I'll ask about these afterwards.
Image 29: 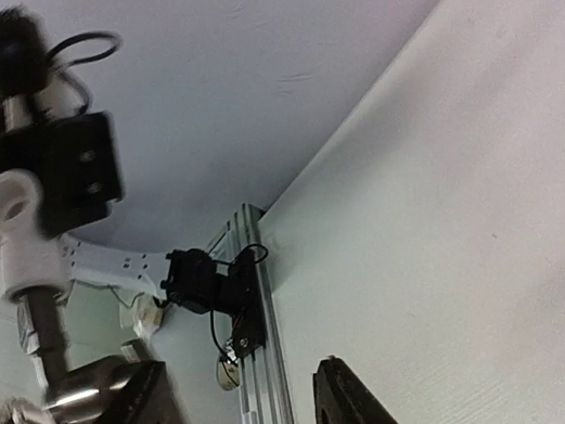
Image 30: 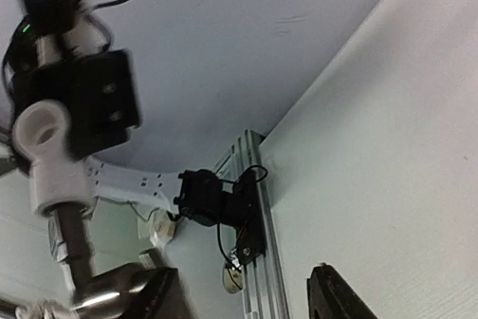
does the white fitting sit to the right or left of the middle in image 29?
left
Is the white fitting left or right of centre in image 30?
left
